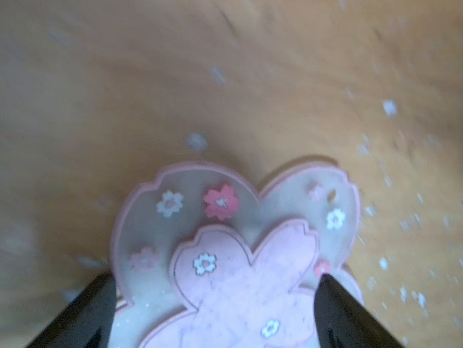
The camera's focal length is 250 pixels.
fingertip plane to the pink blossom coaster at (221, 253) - 0.6 in.
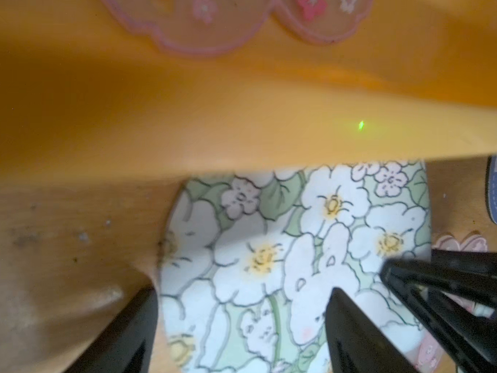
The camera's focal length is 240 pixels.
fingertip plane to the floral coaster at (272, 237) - 0.9 in.
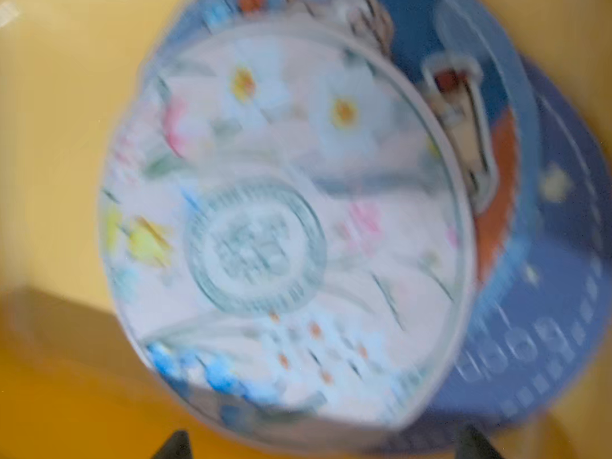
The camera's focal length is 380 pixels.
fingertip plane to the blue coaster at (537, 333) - 1.9 in.
